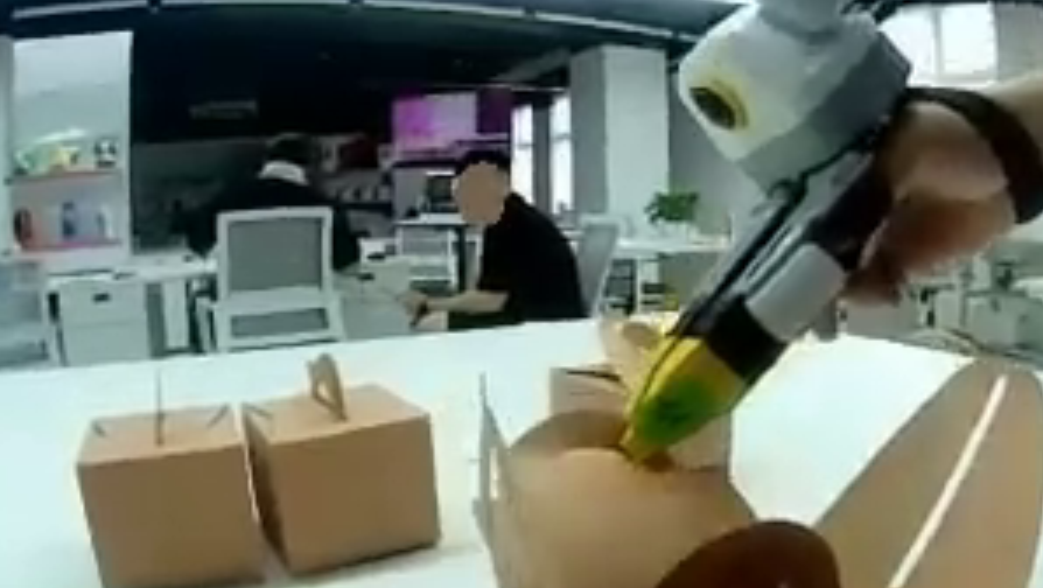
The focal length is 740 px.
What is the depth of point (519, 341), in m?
1.149
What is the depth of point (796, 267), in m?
0.234
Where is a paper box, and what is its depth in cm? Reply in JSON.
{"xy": [337, 456], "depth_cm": 39.6}
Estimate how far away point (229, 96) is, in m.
4.971
